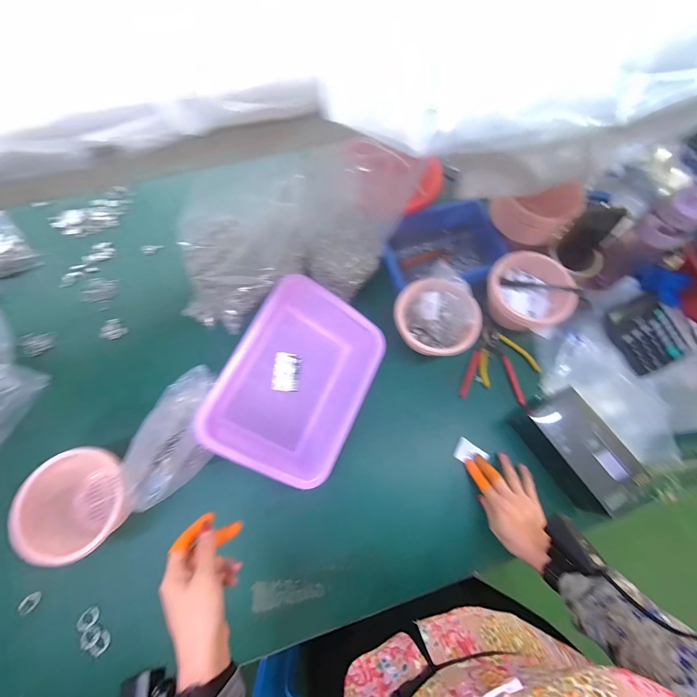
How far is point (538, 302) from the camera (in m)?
0.61
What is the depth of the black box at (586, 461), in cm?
56.3
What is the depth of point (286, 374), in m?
0.59
